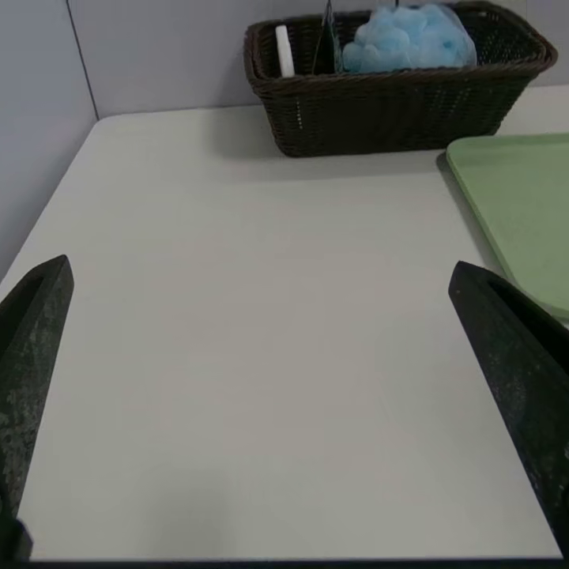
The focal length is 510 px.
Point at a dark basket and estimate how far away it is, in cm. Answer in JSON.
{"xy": [347, 113], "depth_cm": 51.5}
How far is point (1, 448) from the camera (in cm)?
8.1
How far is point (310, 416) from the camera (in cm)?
31.8
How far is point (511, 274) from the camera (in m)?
0.384
